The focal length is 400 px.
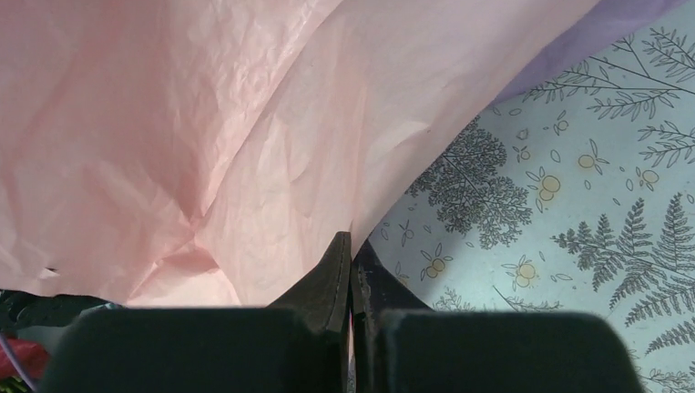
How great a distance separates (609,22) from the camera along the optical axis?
0.741ft

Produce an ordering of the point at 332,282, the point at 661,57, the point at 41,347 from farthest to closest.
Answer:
the point at 41,347 > the point at 661,57 > the point at 332,282

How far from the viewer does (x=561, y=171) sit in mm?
246

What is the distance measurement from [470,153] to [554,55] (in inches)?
3.15

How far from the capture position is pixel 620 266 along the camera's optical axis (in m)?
0.23

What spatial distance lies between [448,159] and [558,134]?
0.07 meters

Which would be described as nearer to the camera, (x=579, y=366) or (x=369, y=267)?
(x=579, y=366)

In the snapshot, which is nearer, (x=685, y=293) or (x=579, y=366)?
(x=579, y=366)

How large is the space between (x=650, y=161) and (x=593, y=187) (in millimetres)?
33

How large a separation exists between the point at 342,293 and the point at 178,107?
26.6 centimetres

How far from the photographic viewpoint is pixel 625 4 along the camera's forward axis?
0.22 metres

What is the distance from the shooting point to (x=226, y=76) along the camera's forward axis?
0.967 feet

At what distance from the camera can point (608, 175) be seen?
0.768ft

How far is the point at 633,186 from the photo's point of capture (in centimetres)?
22.8

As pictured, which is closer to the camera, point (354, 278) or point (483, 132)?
point (354, 278)

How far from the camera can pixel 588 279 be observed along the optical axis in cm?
24.2

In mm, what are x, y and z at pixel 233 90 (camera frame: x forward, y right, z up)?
(297, -86, 80)

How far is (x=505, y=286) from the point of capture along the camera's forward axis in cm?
26.9

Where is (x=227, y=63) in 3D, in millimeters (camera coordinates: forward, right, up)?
(291, -89, 99)

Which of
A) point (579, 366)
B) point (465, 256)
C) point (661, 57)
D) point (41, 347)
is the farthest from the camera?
point (41, 347)

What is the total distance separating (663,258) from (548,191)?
0.07 m

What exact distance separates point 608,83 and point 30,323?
510mm

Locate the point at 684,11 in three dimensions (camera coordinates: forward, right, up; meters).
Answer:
(0.211, 0.186, 0.102)
